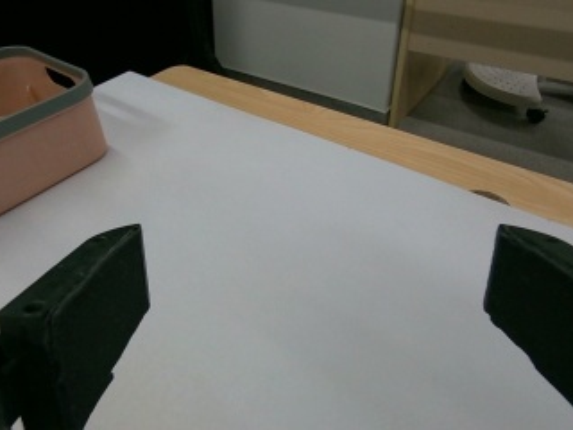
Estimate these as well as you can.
Could you tell me how far apart the surface at (x=233, y=63) and the bin at (x=0, y=153) really are? roughly 156.1 centimeters
What depth does the camera see the bin at (x=0, y=153) at? roughly 34.6 centimeters
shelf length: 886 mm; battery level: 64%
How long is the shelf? The shelf is 886 mm long.
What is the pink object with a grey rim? It is a basket or bin with a handle hole.
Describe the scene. A wooden table is mostly covered by a plain white sheet, with a pink basket with a grey rim at the left. Two dark gripper fingers reach in from the lower left and right edges. Behind the table are a grey floor, some pale furniture and a light-coloured base with a dark caster.
Distance of the surface at (x=233, y=63) from the lens? roughly 177.2 centimeters
distance from camera to the surface at (x=480, y=40)? roughly 120.9 centimeters
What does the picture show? It shows a robot gripper's open fingers over a white-covered wooden table with a pink basket on the left.
